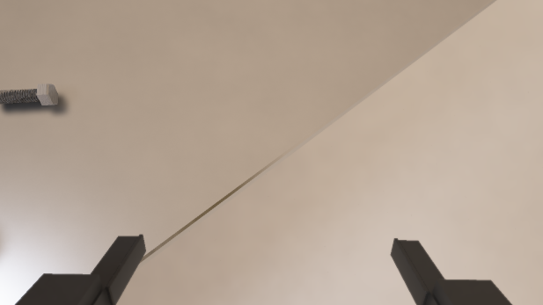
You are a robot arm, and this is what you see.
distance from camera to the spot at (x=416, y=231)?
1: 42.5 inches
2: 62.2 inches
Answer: 1: 42.5 inches
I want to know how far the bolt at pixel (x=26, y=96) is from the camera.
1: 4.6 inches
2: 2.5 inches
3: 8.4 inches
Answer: 3: 8.4 inches
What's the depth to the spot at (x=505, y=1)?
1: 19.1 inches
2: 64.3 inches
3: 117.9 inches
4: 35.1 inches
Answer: 2: 64.3 inches
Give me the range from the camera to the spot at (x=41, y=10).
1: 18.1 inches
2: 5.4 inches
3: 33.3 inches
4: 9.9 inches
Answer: 4: 9.9 inches
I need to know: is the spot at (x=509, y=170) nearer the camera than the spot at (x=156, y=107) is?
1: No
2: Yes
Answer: 1: No
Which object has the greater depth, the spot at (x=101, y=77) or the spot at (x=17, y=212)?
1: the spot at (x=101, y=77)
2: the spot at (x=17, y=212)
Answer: 1: the spot at (x=101, y=77)
